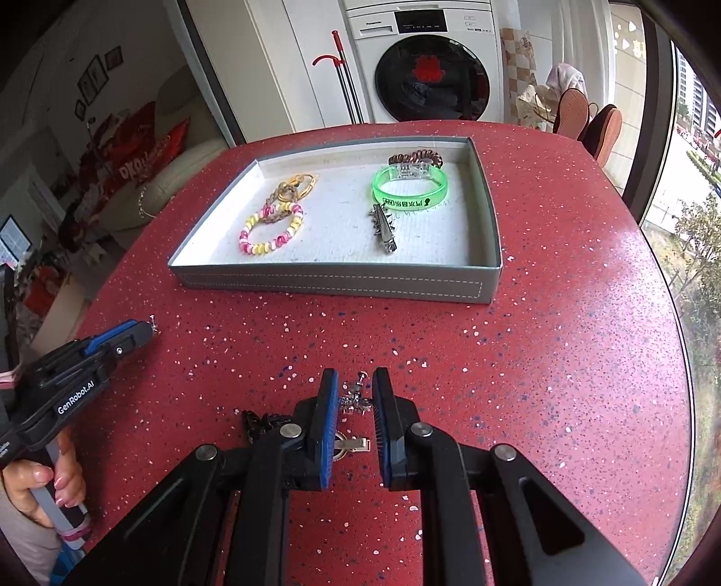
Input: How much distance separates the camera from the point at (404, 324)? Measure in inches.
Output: Its depth is about 7.1 in.
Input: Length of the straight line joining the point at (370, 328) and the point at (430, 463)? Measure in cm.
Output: It's about 12.5 cm.
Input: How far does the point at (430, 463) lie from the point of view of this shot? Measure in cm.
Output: 6.1 cm from the camera.
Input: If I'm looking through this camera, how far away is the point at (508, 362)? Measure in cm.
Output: 14.7 cm from the camera.
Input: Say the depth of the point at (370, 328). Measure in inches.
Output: 7.2 in.
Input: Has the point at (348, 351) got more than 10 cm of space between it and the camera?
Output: yes
